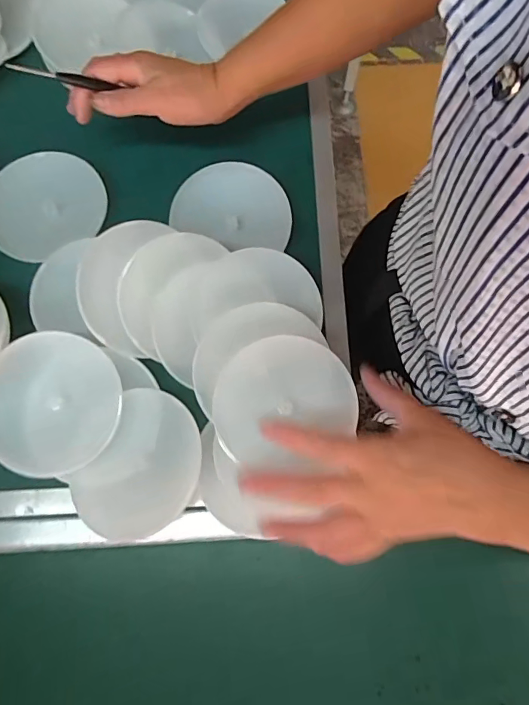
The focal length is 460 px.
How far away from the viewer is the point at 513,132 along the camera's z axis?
148 mm

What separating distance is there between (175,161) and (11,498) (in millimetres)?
345

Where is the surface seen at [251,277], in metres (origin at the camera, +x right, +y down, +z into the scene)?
(-0.011, -0.066, 0.397)

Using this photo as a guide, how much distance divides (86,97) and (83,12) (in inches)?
6.93

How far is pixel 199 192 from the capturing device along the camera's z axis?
43.3cm

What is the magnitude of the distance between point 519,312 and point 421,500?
13.2 centimetres

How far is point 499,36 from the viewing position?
15.2 cm

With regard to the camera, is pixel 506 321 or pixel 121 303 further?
pixel 121 303

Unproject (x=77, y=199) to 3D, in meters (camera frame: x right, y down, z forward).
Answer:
(-0.180, -0.150, 0.445)

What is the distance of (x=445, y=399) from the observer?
1.055 feet

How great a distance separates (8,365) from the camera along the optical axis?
1.241ft

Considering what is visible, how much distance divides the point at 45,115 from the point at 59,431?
30.7cm

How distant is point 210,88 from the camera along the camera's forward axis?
36.0 cm

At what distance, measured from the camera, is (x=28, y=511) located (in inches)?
15.83

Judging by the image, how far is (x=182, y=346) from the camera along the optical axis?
1.291 ft

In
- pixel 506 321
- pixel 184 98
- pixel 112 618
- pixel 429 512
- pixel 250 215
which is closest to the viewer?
pixel 506 321

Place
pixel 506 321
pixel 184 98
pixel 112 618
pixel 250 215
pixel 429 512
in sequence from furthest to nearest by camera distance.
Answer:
pixel 112 618 > pixel 250 215 > pixel 184 98 > pixel 429 512 > pixel 506 321

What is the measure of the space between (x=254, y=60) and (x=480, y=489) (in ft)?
1.15

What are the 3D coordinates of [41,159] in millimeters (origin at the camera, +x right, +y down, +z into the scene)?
(-215, -189, 447)

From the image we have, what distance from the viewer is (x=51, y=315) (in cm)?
40.5

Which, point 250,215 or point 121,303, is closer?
point 121,303

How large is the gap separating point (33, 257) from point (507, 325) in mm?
402

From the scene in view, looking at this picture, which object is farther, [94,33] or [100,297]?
[94,33]
